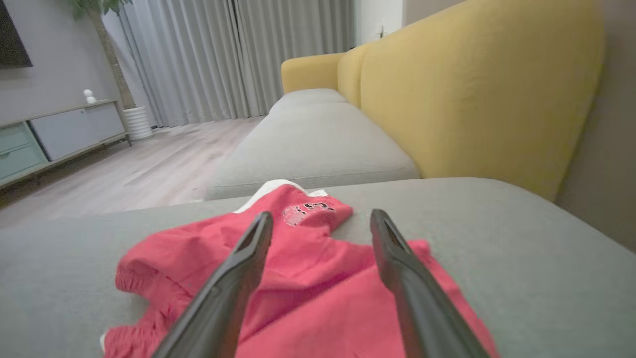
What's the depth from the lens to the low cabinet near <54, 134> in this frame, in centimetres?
That's 178.0 centimetres.
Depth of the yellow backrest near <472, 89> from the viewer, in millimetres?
Its depth is about 472 millimetres.
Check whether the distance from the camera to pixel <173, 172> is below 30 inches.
no
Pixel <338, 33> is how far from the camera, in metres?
The depth is 3.064 metres.
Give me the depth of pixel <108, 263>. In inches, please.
Close to 11.4 inches.
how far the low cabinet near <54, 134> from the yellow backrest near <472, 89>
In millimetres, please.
About 2676 millimetres.
